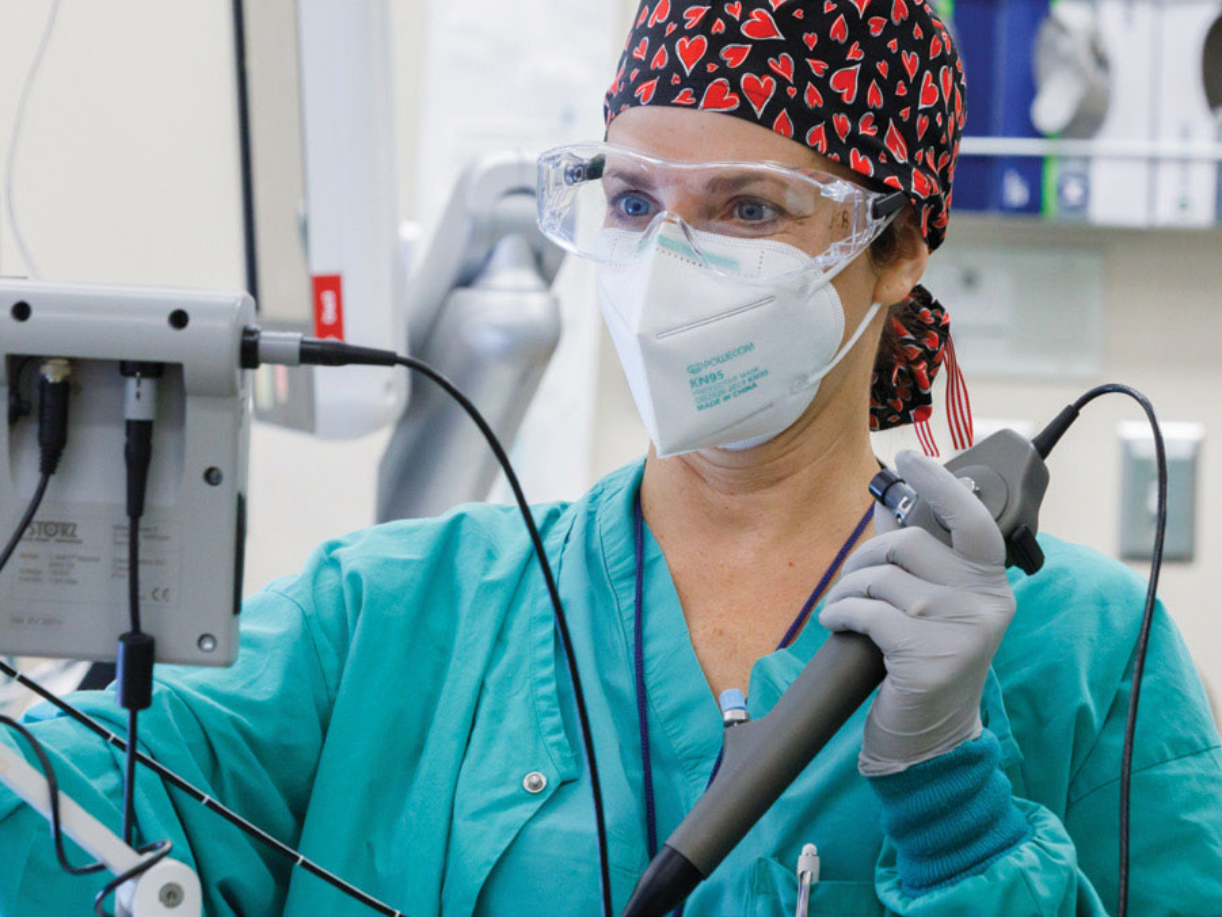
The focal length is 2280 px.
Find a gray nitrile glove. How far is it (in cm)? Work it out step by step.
Location: (925, 619)
Edge pixels: (909, 765), (939, 465)
Apparent span = sqrt((939 - 909)^2 + (765 - 465)^2) = 301 px
Physical span: about 13.3 cm
Distance = focal length * physical span / apparent span = 2280 * 13.3 / 301 = 100.7 cm
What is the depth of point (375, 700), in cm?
119.6
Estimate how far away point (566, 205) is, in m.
1.27
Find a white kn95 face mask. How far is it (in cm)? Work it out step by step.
Location: (720, 334)
Edge pixels: (604, 314), (844, 357)
Apparent span = sqrt((844 - 604)^2 + (357 - 314)^2) = 244 px
Physical span: about 12.4 cm
Distance = focal length * physical span / apparent span = 2280 * 12.4 / 244 = 115.9 cm
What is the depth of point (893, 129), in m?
1.19
